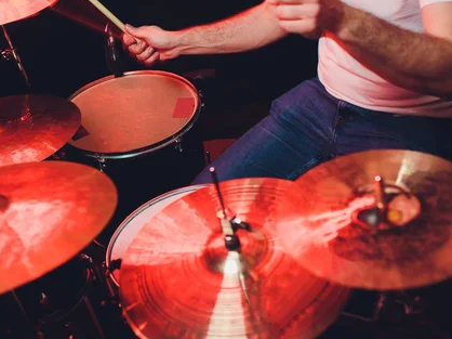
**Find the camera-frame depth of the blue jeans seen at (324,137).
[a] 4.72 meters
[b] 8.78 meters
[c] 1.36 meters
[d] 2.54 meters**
[c] 1.36 meters

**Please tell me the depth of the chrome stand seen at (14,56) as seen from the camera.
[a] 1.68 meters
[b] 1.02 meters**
[a] 1.68 meters

